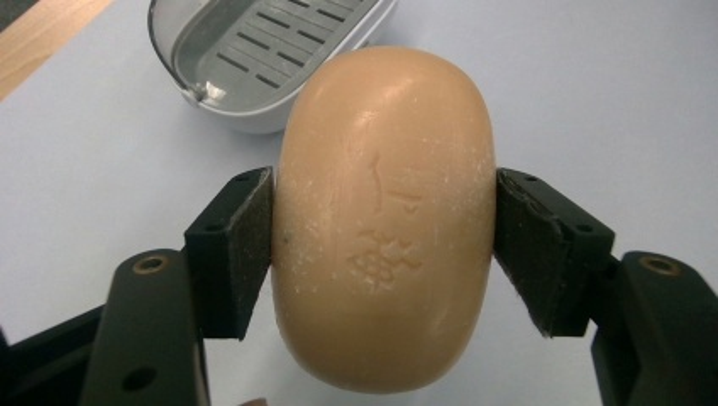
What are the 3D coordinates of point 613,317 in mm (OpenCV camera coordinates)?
(49, 22, 70)

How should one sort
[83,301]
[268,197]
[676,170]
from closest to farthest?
[268,197] < [83,301] < [676,170]

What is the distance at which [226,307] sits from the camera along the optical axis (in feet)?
0.25

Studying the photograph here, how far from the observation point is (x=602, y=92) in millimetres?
227

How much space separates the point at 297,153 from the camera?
0.10 metres

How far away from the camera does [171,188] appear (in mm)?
208

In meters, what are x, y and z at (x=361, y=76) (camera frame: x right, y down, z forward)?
(0.001, -0.032, 0.094)

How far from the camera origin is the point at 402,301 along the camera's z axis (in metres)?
0.09

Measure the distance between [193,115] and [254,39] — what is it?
62 mm

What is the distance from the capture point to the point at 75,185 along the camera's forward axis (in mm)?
208

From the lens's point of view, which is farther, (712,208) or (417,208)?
(712,208)

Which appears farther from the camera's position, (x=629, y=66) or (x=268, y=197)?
(x=629, y=66)

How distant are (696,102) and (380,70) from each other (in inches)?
9.65

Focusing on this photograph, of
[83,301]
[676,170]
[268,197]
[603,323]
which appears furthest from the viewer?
[676,170]

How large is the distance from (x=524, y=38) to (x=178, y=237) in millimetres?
244

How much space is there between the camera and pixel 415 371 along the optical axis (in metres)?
0.09

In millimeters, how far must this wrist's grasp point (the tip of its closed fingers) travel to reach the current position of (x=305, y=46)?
113

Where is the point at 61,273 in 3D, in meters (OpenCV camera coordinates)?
(-0.160, 0.038, 0.196)

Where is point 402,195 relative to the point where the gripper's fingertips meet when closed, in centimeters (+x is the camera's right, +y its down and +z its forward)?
(0.5, 0.3, -2.2)

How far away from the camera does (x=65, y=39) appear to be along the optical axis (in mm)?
252

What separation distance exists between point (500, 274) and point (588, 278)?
131mm

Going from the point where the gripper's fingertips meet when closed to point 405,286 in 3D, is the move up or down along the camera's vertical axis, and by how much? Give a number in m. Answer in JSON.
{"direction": "down", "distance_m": 0.024}

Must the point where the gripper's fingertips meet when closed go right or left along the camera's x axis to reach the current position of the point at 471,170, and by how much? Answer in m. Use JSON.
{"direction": "right", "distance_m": 0.024}

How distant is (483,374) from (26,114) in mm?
299

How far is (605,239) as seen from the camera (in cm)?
7.1

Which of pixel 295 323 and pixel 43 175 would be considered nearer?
pixel 295 323
